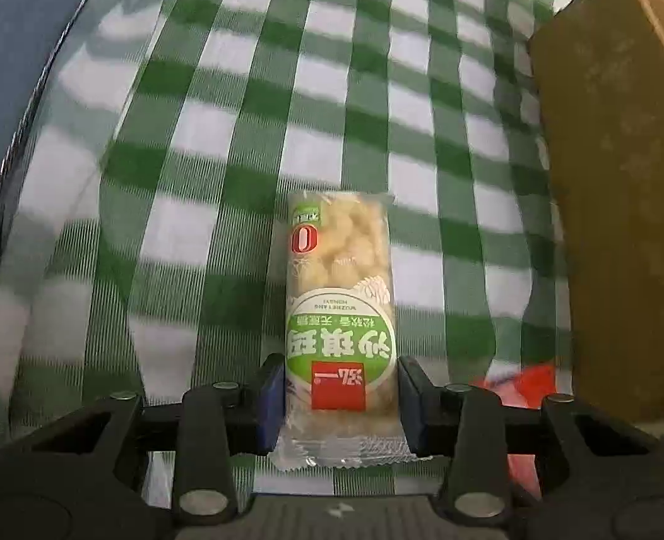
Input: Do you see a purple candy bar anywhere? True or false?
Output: false
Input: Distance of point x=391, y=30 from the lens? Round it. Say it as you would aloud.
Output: twelve inches
